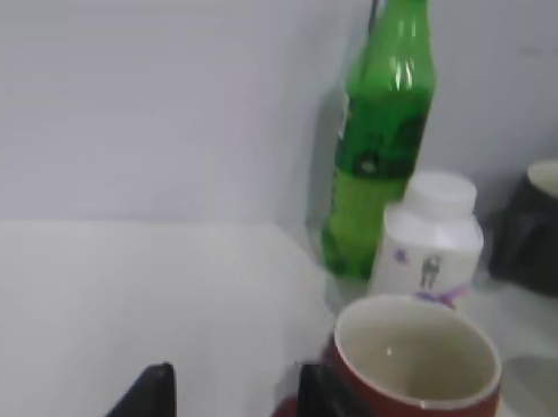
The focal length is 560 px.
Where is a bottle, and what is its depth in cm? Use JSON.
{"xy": [391, 80], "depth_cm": 37.5}
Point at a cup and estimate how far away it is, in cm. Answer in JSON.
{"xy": [541, 236], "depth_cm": 42.2}
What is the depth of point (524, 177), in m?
0.461
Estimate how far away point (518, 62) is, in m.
0.451
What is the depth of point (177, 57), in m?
0.453
